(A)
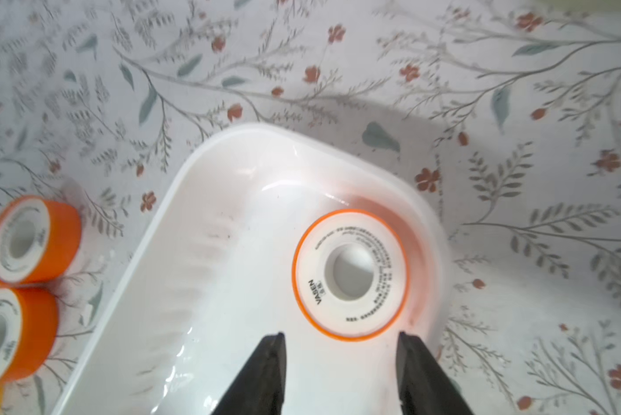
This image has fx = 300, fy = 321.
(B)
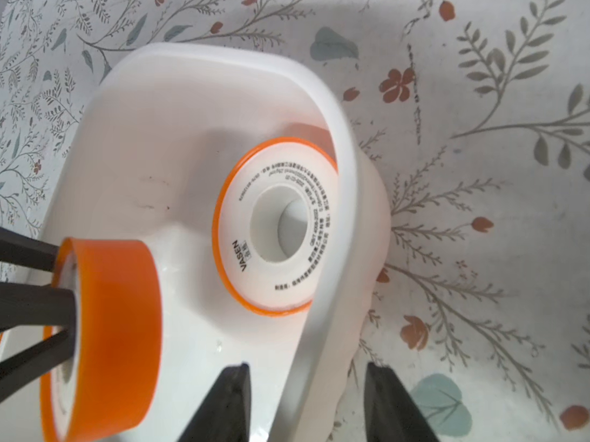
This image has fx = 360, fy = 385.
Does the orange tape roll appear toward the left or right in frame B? Left.
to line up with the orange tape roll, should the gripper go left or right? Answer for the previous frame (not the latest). Left.
